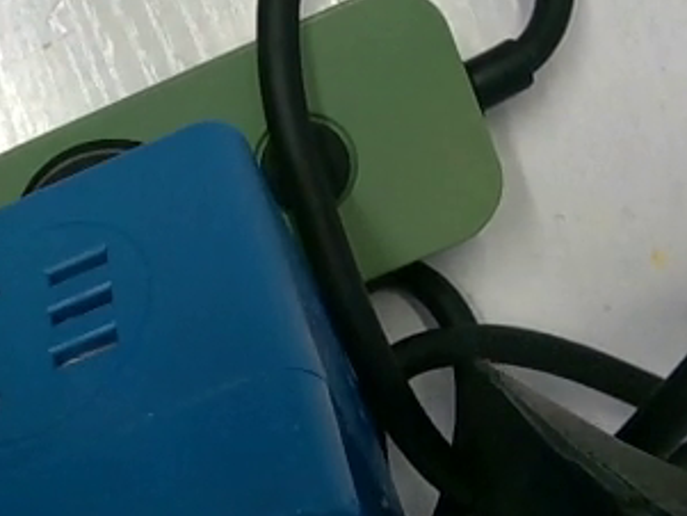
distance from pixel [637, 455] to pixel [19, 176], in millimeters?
roughly 109 millimeters

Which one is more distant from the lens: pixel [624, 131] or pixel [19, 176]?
It's pixel [624, 131].

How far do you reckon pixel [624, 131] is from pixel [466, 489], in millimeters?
Best guess: 80 millimeters.

